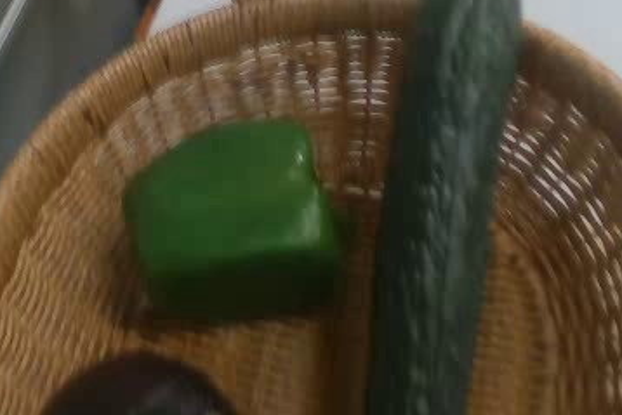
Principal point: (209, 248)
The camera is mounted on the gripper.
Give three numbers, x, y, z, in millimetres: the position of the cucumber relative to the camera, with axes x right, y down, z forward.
(79, 7, 353)

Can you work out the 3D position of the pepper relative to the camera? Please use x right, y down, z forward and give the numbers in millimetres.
(10, -10, 395)

